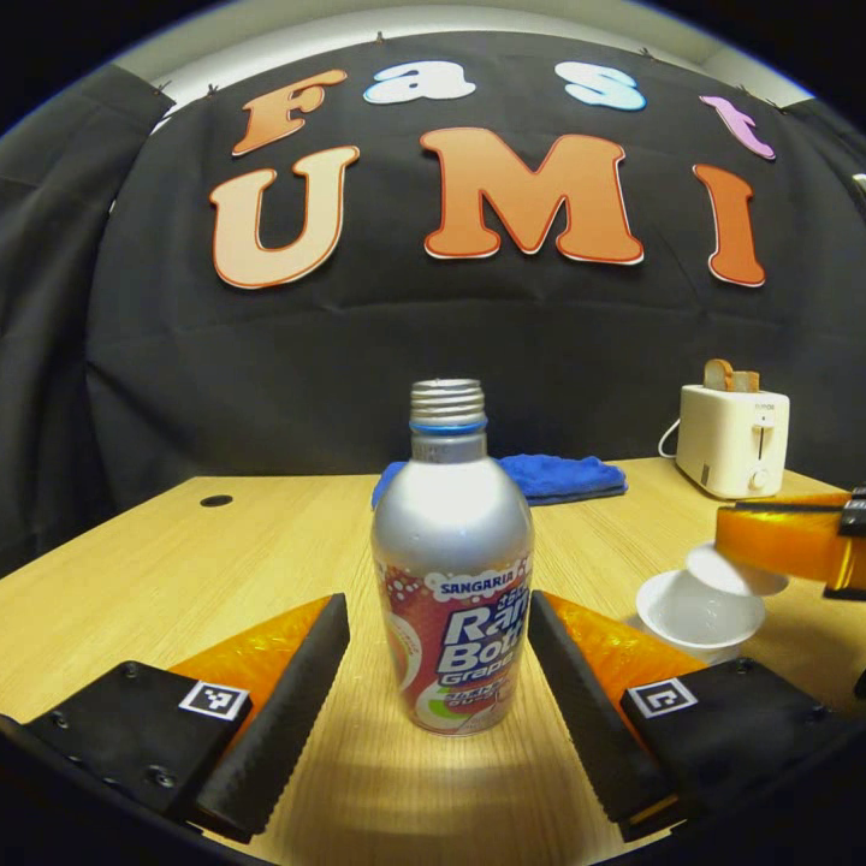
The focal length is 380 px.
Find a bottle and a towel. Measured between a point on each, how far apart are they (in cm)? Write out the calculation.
Bottle: at (452, 537), depth ≈ 11.1 cm
Towel: at (558, 479), depth ≈ 47.7 cm
Difference across the image ≈ 16.6 cm
Depth difference = 47.7 - 11.1 = 36.6 cm
Straight-line distance = sqrt(difference across the image^2 + depth difference^2) = sqrt(16.6^2 + 36.6^2) = 40.2 cm
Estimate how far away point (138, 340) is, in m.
0.531
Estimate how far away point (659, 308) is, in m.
0.519
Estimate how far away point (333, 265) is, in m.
0.509
